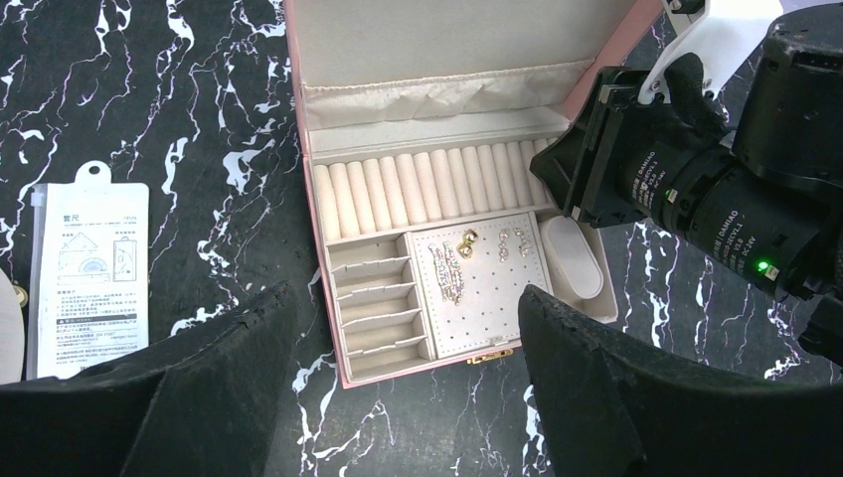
For the fingertips to be even with the box @ [443, 83], the arm must advance 19.6 cm.
From where the picture was taken, the white paper tag @ [91, 283] is about 33.7 cm away.
To line the gripper up with the box @ [443, 83], it needs to move 2.3 cm to the right.
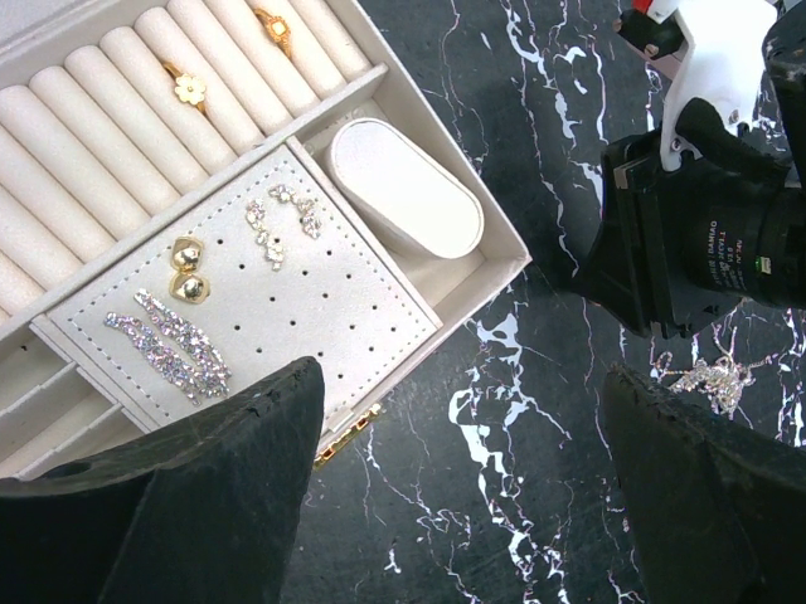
For the fingertips to be even with the box @ [37, 414], the arm must advance 0.8 cm.
To line the gripper up with the box @ [37, 414], it needs to move 14.6 cm to the left.
